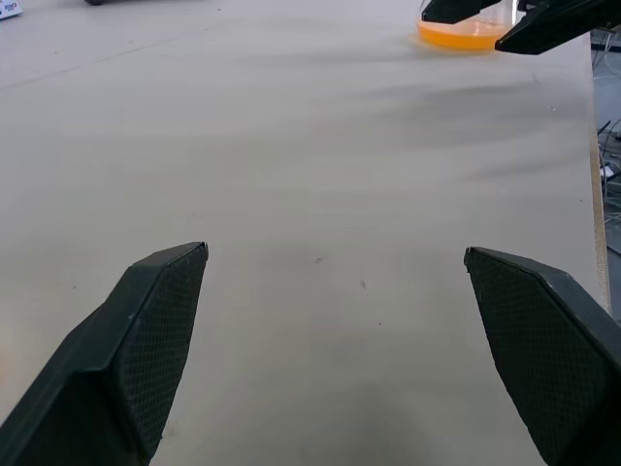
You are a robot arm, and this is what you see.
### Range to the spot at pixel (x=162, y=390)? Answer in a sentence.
The spot at pixel (x=162, y=390) sits 7.0 cm from the camera.

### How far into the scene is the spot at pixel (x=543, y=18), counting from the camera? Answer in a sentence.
In camera coordinates, the spot at pixel (x=543, y=18) has a depth of 22.4 cm.

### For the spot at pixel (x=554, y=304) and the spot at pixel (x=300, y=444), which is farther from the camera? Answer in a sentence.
Of the two, the spot at pixel (x=554, y=304) and the spot at pixel (x=300, y=444), the farther is the spot at pixel (x=300, y=444).

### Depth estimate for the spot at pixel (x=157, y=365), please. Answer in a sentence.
Along the camera's viewing axis, the spot at pixel (x=157, y=365) is 6.8 cm out.

